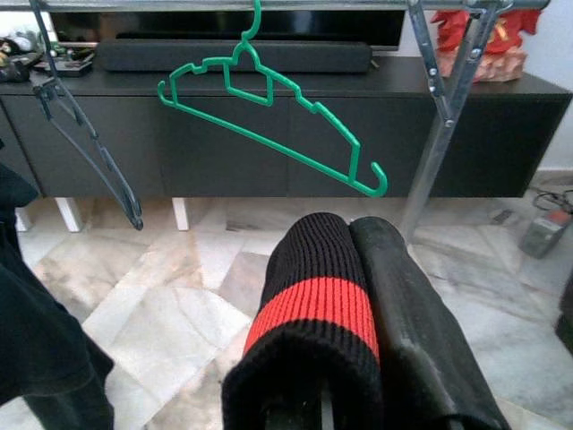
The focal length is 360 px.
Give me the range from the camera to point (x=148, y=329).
Point (x=148, y=329) sits about 40.2 in away.
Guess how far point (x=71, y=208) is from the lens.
48.6 in, roughly.
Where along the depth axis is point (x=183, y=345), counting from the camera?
It's about 38.7 in away.
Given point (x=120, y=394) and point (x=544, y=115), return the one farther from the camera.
My answer is point (x=544, y=115).
